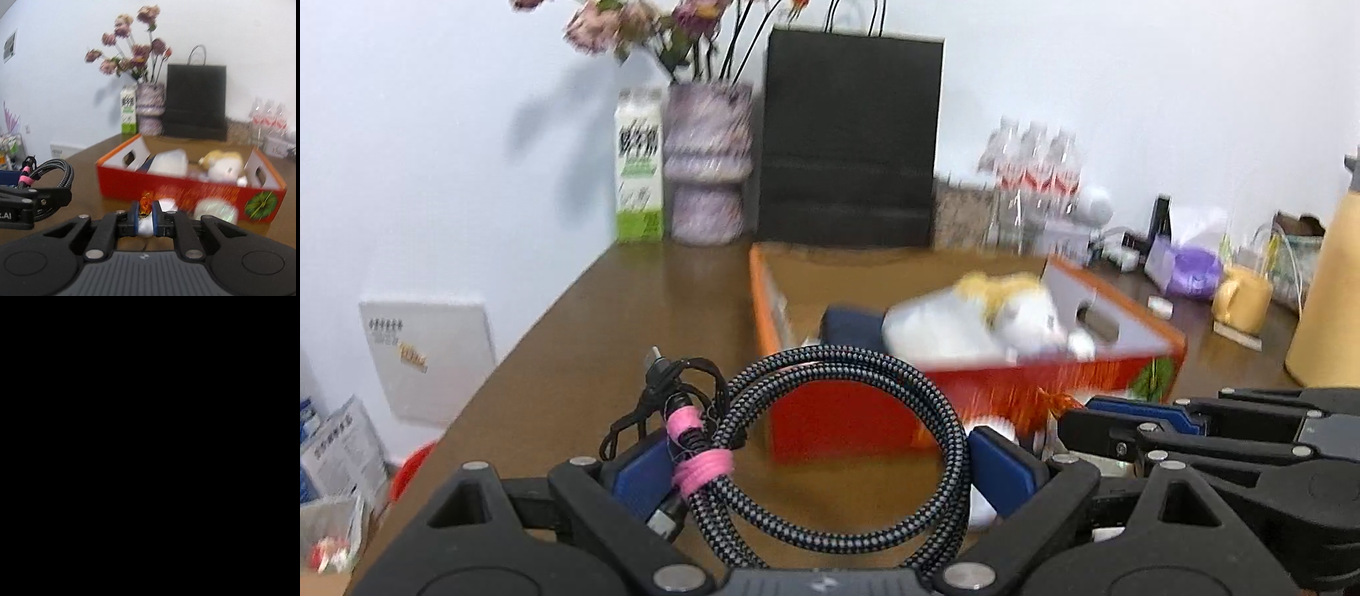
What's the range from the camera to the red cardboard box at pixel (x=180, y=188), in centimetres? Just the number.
25.4

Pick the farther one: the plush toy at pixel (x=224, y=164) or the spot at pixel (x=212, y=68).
spot at pixel (x=212, y=68)

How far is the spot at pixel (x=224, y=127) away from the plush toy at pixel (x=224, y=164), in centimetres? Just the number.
37.7

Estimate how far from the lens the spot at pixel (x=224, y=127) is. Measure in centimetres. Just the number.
64.5

